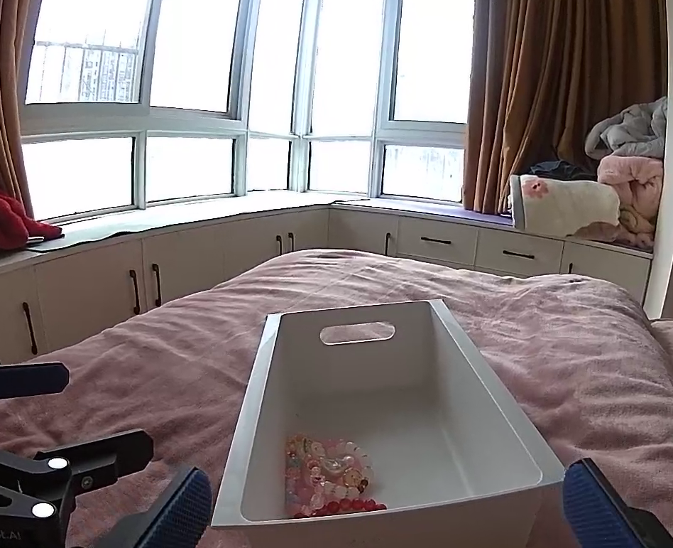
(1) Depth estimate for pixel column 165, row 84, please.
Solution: Maybe 186.7 cm.
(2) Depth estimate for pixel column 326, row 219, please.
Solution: Maybe 205.8 cm.
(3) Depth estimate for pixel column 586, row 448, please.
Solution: Maybe 30.5 cm.
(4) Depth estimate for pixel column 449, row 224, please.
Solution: Maybe 180.6 cm.
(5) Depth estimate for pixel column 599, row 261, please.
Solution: Maybe 149.8 cm.
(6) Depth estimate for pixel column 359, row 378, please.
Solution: Maybe 47.2 cm.
